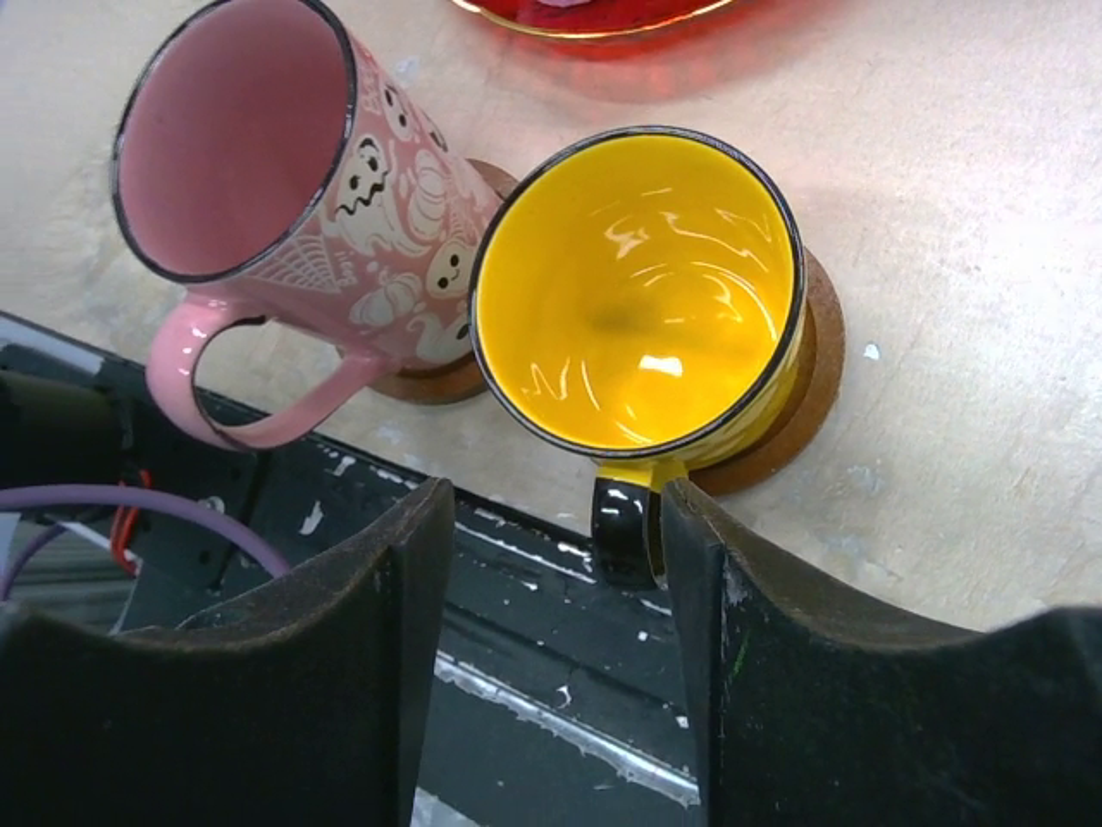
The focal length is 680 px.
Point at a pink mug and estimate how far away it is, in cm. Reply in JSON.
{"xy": [284, 185], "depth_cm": 23.6}
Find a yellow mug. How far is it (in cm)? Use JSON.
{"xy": [641, 309], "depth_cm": 23.6}
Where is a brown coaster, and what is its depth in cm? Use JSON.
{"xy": [820, 357], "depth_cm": 23.6}
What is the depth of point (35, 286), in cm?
39.4
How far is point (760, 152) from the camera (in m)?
0.264
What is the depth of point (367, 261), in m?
0.196
